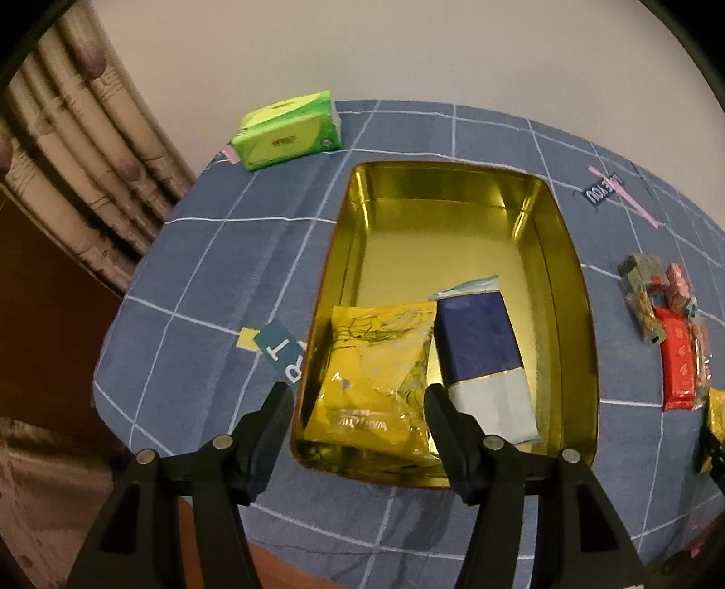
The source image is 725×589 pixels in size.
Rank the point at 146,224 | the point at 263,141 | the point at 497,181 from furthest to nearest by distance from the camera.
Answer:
1. the point at 146,224
2. the point at 263,141
3. the point at 497,181

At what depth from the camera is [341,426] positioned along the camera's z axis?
0.151m

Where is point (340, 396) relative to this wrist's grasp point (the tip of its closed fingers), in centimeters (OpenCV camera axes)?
(-0.9, 1.4, 2.5)

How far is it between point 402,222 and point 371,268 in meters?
0.058

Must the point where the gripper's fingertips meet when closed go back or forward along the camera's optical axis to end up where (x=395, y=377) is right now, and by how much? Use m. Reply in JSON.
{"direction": "forward", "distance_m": 0.020}

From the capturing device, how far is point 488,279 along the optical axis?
195 mm

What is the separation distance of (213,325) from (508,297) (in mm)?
256

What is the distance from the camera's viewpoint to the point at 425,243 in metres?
0.232

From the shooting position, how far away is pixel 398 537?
13.9 centimetres

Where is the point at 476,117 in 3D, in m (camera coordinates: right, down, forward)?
(0.182, -0.301, 0.323)

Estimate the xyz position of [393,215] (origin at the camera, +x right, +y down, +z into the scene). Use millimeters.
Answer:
(34, -91, 250)

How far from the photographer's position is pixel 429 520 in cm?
14.2

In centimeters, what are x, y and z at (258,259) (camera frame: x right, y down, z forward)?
(-9.6, -5.2, 25.6)

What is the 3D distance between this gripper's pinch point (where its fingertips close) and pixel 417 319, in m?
0.063

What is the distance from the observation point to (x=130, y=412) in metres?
0.207

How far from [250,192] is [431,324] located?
28.0cm

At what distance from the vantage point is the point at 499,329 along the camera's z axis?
17.5 cm

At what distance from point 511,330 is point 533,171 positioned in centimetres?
23.0

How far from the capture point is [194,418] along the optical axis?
0.645 feet

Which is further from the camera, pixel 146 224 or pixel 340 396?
pixel 146 224

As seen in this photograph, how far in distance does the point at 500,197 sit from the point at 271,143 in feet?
0.910

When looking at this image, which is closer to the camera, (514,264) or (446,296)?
(446,296)

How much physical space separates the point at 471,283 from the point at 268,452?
17.3 centimetres

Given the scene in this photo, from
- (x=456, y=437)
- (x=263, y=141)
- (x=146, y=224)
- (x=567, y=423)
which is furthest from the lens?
(x=146, y=224)

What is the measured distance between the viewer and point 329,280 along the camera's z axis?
0.182 meters

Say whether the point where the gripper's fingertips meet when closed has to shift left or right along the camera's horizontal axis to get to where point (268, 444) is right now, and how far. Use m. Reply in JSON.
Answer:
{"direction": "left", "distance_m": 0.029}

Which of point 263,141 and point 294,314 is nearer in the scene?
point 294,314
